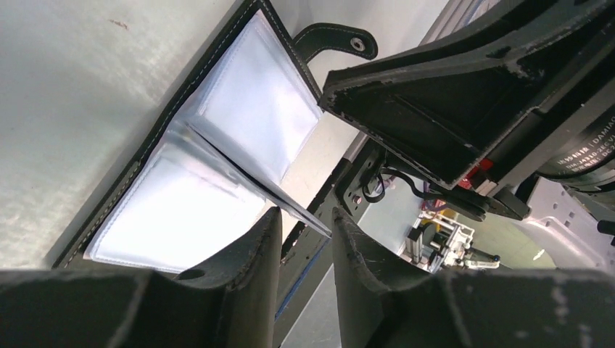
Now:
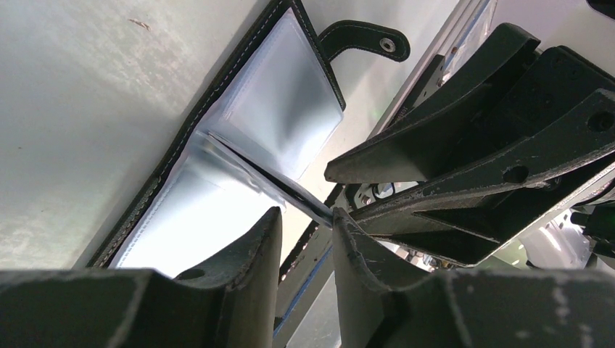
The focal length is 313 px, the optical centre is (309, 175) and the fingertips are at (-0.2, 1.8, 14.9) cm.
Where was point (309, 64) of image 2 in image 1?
[283, 63]
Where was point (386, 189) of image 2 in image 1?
[377, 189]
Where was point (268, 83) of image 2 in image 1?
[242, 80]
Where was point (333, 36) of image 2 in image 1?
[309, 38]
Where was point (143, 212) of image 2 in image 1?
[123, 193]
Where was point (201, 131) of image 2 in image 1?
[180, 121]
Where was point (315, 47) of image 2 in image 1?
[289, 47]
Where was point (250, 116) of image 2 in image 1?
[225, 111]
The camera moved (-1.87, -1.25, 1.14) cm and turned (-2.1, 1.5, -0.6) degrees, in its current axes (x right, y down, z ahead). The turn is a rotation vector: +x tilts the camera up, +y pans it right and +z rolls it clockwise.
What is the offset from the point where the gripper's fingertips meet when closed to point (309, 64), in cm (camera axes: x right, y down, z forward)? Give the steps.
Match in image 1: (283, 63)
Lens distortion: small
With the camera's turn undone = (283, 63) rotated by (2.1, -1.5, 0.6) degrees = (276, 49)
Shift in x = 276 − 309 = -33 px
Pixels from centre = 276 − 309 = -33 px
Depth = (focal length × move right − pixels from centre × move ahead) ÷ shift = (313 × (-1.87) − (-33) × 1.14) ÷ (-33) = (-585.31 − (-37.62)) ÷ (-33) = -547.69 ÷ (-33) = 16.6 cm
Right of the camera = (x − centre x) × depth ÷ focal length = (309 − 309) × 16.6 ÷ 313 = 0.0 cm
Down from the camera = (y − centre y) × depth ÷ focal length = (64 − 175) × 16.6 ÷ 313 = -5.9 cm
Offset = (right, down, depth) − fingertips = (0.0, -5.9, 16.6) − (-0.2, 1.8, 14.9) = (0.2, -7.7, 1.7) cm
Would closing now pinch that exact spot? no
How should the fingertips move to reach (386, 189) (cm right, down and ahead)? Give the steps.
Match in image 1: (377, 189)
Lens distortion: small
With the camera's turn undone = (377, 189) rotated by (2.1, -1.5, 0.6) degrees = (368, 178)
Shift in x = 368 − 386 = -18 px
Pixels from centre = 368 − 309 = 59 px
Depth = (focal length × move right − pixels from centre × move ahead) ÷ shift = (313 × (-1.87) − 59 × 1.14) ÷ (-18) = (-585.31 − 67.26) ÷ (-18) = -652.57 ÷ (-18) = 36.3 cm
Right of the camera = (x − centre x) × depth ÷ focal length = (386 − 309) × 36.3 ÷ 313 = 8.9 cm
Down from the camera = (y − centre y) × depth ÷ focal length = (189 − 175) × 36.3 ÷ 313 = 1.6 cm
Offset = (right, down, depth) − fingertips = (8.9, 1.6, 36.3) − (-0.2, 1.8, 14.9) = (9.1, -0.2, 21.4) cm
Would closing now pinch that exact spot? no
